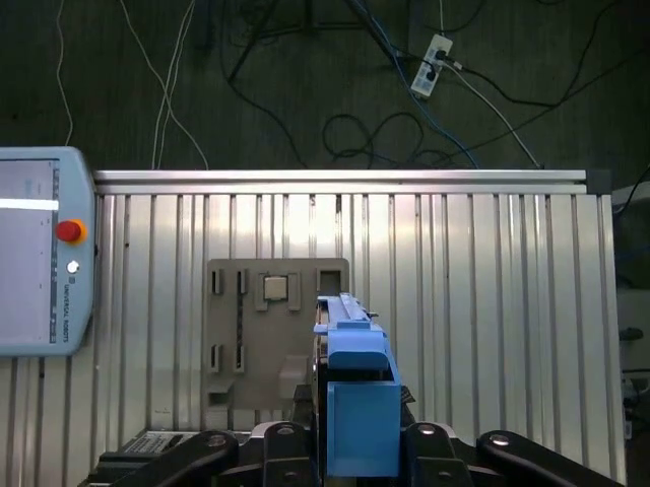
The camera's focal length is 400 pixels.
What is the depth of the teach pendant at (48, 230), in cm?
56.7
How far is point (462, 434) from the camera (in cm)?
58.5
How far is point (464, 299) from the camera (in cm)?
60.1
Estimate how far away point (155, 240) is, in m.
0.603
